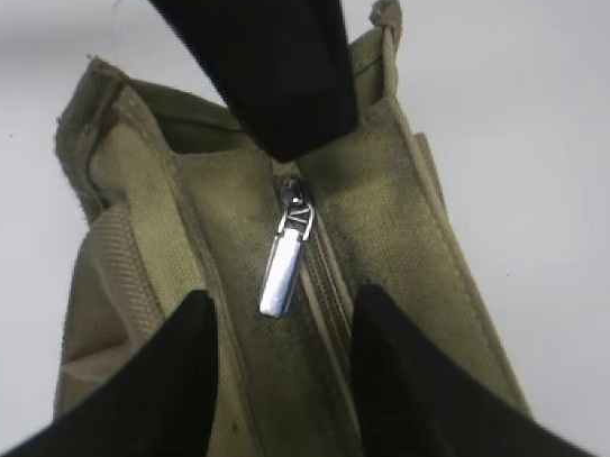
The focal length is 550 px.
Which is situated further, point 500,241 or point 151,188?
point 500,241

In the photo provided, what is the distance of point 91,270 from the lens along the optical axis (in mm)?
172

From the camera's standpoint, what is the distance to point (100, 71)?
13.8 centimetres

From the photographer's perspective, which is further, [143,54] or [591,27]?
[591,27]

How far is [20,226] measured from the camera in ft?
1.06

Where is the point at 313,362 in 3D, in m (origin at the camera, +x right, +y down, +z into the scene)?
(0.002, 0.037, 0.153)

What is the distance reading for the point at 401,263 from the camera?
151mm

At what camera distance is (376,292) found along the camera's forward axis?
0.12m

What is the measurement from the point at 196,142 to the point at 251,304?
2.22 inches

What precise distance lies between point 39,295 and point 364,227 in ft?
0.77

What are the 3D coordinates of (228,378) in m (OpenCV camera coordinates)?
(-0.020, 0.039, 0.142)

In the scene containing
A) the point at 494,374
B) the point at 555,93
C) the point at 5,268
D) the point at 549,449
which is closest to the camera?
the point at 549,449

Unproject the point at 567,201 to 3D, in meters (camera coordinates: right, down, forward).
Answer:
(0.193, -0.020, 0.411)

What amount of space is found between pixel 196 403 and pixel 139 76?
1.057 ft

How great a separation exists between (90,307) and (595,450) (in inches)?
12.94

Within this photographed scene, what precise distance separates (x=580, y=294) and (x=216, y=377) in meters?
0.34

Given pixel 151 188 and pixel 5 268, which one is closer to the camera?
pixel 151 188

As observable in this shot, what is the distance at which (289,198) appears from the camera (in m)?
0.15

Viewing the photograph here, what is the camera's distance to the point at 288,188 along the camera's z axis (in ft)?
0.51

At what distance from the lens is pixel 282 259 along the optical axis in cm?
15.1

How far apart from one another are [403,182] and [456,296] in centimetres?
3.4

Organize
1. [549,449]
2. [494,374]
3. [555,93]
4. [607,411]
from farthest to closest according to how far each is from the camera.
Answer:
[555,93] → [607,411] → [494,374] → [549,449]

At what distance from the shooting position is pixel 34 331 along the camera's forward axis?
30.6cm
